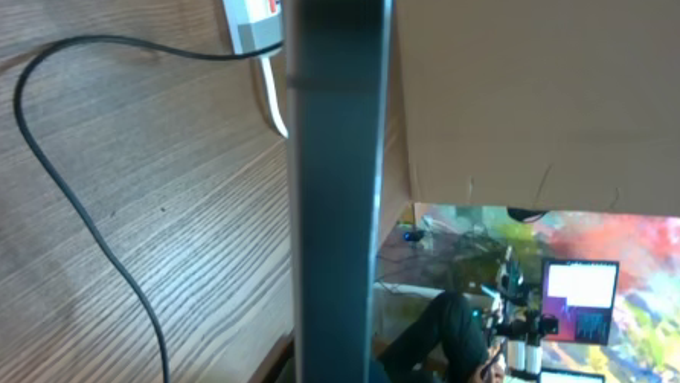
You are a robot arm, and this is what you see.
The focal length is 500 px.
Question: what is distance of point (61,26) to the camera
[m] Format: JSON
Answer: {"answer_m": 0.295}

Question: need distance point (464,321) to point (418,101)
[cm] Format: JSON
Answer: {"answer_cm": 122.6}

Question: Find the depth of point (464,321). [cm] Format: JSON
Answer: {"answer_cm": 184.5}

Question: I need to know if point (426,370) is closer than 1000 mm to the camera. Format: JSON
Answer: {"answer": false}

